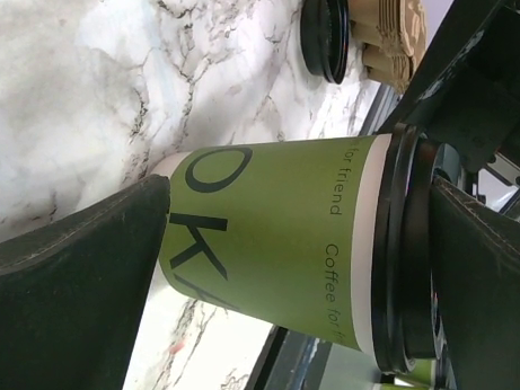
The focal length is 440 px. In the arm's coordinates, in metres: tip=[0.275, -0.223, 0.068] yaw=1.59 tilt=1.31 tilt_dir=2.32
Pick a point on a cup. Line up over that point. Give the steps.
Cup: pixel (301, 236)
Spot straight below the gripper: (289, 187)
Error right in the image: about -0.008 m, ignoring height (the point only appears right of the landing spot because of the viewpoint)
Error up in the image: about -0.014 m
Image right, in the arm's axes = (cos(yaw), sin(yaw)) = (cos(1.59), sin(1.59)) = (-0.019, 1.000)
Image up, in the arm's axes = (-sin(yaw), cos(yaw)) = (-1.000, -0.019)
Move = error right * image right + error up * image up = -0.008 * (-0.019, 1.000) + (-0.014) * (-1.000, -0.019) = (0.014, -0.008) m
Target = tip + move = (0.275, -0.223) + (0.014, -0.008) = (0.289, -0.231) m
Length of the move = sqrt(0.014^2 + (-0.008)^2) = 0.016 m
Lined up to begin with (within 0.02 m)? 0.016 < 0.02, so yes
